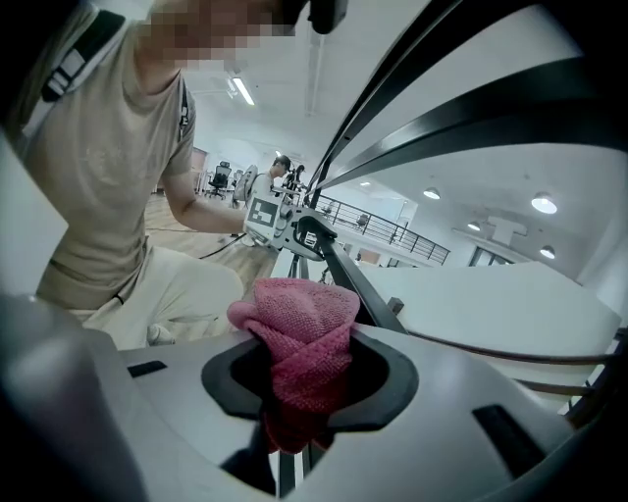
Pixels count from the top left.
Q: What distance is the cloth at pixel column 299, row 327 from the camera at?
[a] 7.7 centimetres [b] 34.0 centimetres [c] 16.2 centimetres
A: [a]
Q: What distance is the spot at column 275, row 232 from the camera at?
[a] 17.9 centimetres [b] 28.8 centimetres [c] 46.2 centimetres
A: [b]
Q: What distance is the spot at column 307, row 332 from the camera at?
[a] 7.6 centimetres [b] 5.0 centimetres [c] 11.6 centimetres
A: [a]
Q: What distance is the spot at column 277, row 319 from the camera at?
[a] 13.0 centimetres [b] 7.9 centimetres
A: [b]
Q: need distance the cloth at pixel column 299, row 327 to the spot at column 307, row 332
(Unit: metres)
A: 0.005 metres.
